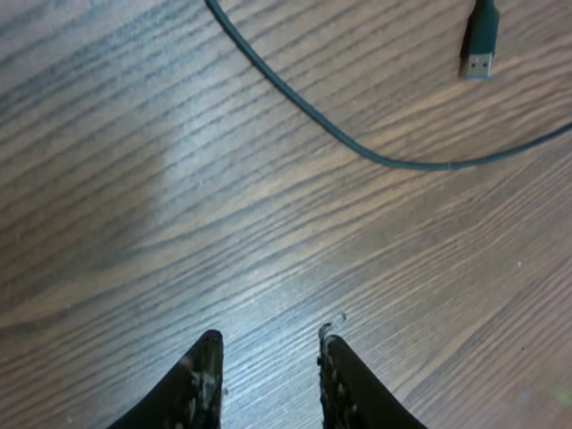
Q1. Does the spot at pixel 364,203 lie beyond 10 centimetres of the camera? Answer yes or no.
A1. Yes.

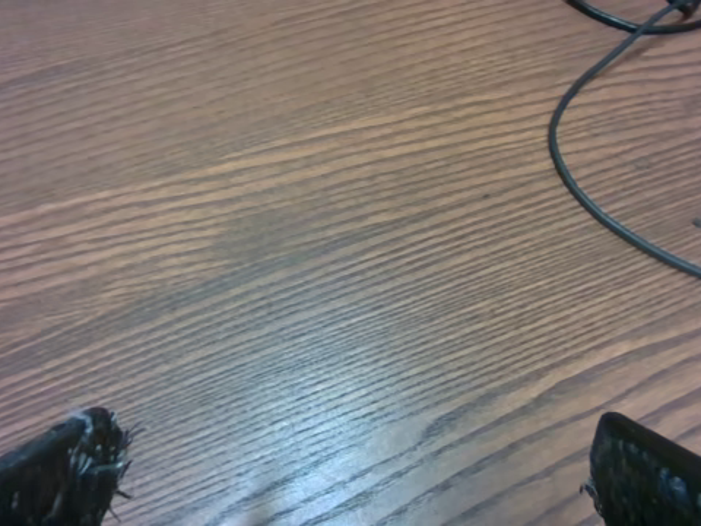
Q2. Does the spot at pixel 116,398 lie beyond 9 centimetres of the camera? Answer yes or no.
A2. Yes.

